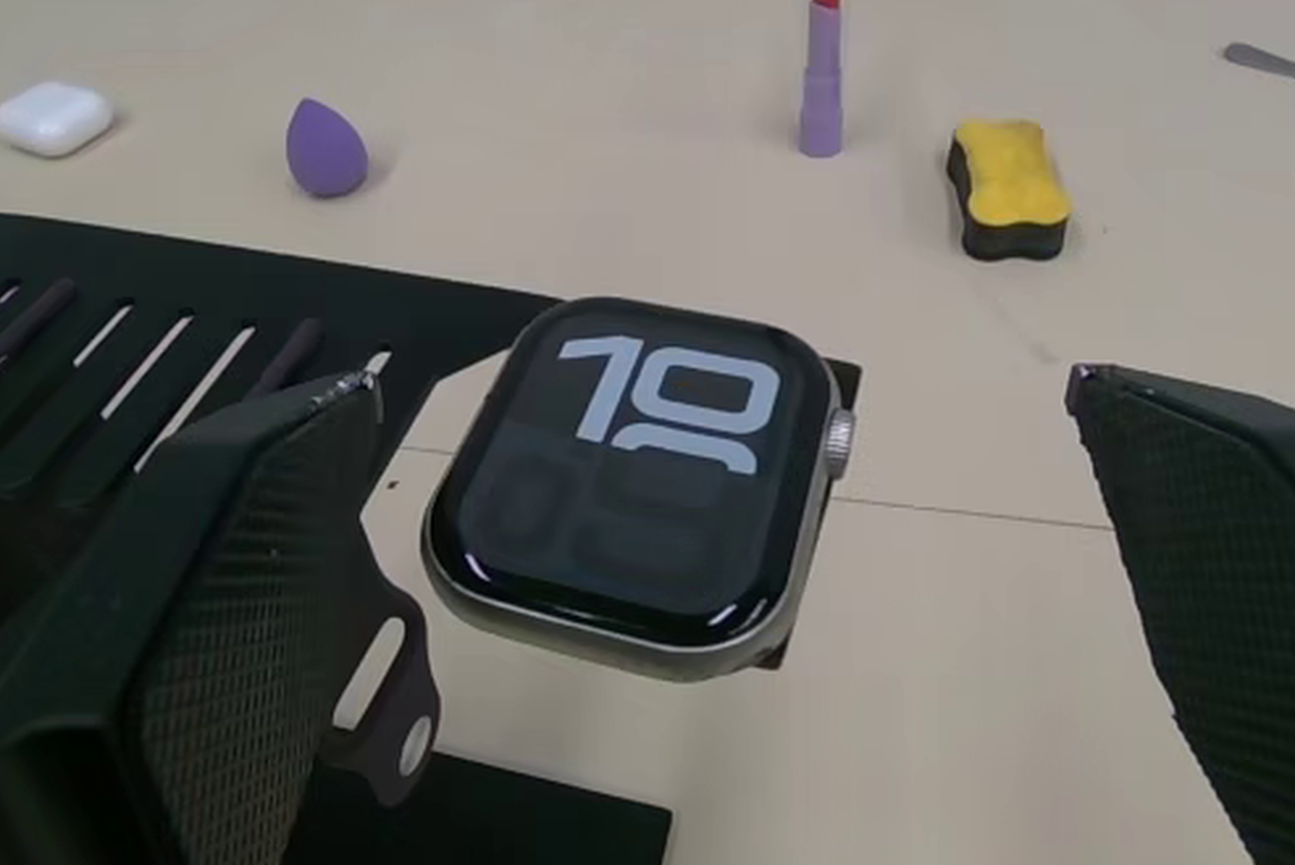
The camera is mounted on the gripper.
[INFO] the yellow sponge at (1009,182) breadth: 4.0 centimeters
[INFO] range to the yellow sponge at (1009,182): 39.1 centimeters
